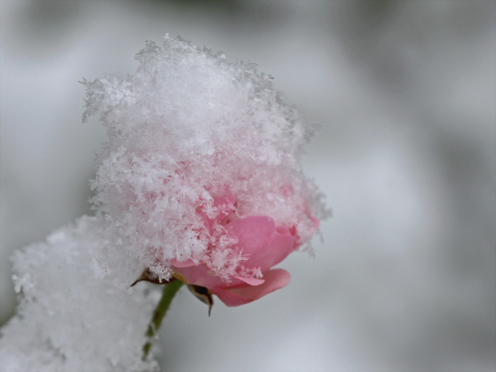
Q: Width of the snow-covered stem located at (x=160, y=314) please. Answer in inches.
A: 0.1 inches
Q: What's the actual width across the clump of snow located at (x=193, y=157)?
A: 2.9 inches B: 1.5 inches C: 10.8 inches D: 5.6 inches
A: B
Q: Where along the depth axis is the snow-covered stem located at (x=160, y=314), counting from the camera?
A: 4.1 inches B: 2.1 inches
A: A
Q: What is the depth value of the clump of snow located at (x=193, y=157)?
A: 0.7 inches B: 6.4 inches C: 3.1 inches D: 1.5 inches
A: C
Q: I want to know how far the pink petal located at (x=253, y=291) is from the camera.
A: 0.8 inches B: 2.1 inches C: 3.5 inches D: 1.3 inches
A: C
